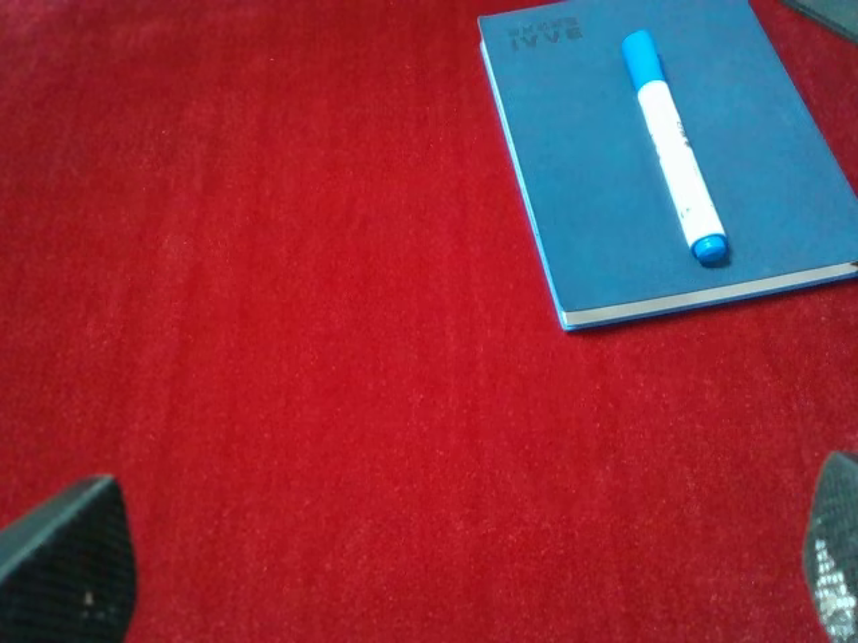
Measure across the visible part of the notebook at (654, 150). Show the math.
True size ~ 15.3 cm
Edge pixels: (518, 177), (811, 119)
Size in the image = sqrt((811 - 518)**2 + (177 - 119)**2) = 299 px
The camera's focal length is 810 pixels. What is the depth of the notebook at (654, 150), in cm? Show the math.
Distance = focal length * true size / size in the image = 810 * 15.3 / 299 = 41.4 cm
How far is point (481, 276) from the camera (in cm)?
40.5
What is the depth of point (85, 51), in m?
0.503
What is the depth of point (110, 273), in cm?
42.0
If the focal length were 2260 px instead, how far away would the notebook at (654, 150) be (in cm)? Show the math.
Distance = focal length * true size / size in the image = 2260 * 15.3 / 299 = 115.6 cm
